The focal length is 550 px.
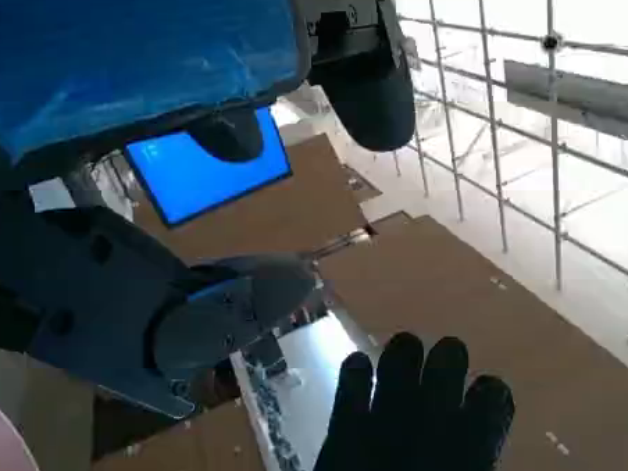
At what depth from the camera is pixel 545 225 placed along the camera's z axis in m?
3.801

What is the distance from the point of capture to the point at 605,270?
3448 millimetres

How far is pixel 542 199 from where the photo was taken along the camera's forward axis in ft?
12.618

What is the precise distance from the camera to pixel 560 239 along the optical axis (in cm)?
369.3

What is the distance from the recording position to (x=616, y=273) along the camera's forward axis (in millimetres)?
3379

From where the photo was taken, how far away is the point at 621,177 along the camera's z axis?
125.76 inches

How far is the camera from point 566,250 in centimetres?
369.5

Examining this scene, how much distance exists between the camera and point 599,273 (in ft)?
11.406

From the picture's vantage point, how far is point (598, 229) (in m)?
3.463
